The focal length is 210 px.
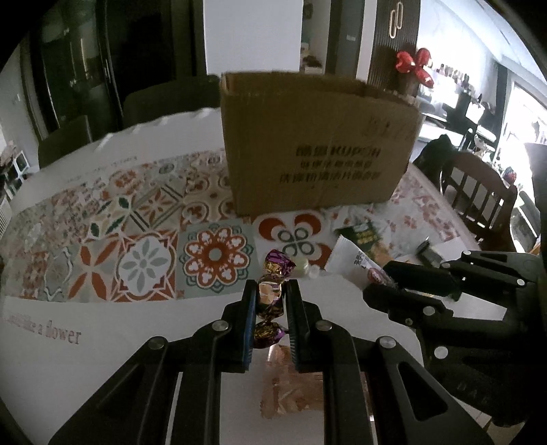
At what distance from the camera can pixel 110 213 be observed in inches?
10.48

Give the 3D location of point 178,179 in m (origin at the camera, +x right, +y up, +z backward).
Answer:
(-0.151, 0.086, -0.311)

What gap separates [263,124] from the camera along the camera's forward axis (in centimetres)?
16.6

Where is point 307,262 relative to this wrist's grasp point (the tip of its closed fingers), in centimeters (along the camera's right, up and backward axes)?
(3.9, 0.4, -9.0)

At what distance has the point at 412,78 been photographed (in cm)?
154.1

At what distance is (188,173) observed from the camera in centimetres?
32.2

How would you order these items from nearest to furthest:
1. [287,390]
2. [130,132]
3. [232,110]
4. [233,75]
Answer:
[287,390]
[232,110]
[233,75]
[130,132]

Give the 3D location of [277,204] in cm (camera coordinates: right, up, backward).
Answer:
(0.7, 3.3, -25.1)

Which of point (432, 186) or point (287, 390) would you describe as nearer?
point (287, 390)

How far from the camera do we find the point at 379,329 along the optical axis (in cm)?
17.1

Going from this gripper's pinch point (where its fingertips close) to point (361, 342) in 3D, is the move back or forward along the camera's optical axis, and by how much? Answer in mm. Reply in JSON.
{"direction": "back", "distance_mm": 58}

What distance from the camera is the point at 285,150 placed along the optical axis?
0.629 feet

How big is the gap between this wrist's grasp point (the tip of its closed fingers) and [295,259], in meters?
0.096

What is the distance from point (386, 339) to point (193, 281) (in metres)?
0.186

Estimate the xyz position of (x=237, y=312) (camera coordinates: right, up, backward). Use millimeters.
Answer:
(-16, -38, -95)

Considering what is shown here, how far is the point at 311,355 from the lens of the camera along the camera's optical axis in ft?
0.227

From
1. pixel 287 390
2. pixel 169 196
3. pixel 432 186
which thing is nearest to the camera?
pixel 287 390

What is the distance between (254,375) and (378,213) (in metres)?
0.256

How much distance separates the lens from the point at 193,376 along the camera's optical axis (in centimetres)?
5.2

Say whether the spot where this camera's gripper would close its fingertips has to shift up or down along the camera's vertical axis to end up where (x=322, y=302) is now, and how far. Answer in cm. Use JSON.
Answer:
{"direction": "down", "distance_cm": 3.2}

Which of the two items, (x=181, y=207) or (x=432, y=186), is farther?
(x=432, y=186)

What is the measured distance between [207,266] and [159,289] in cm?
6.0

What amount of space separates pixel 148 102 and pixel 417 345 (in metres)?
0.873

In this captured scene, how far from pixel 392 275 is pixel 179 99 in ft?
2.408

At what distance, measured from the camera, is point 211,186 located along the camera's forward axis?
0.984 feet

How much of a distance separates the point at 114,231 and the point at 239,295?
0.688ft
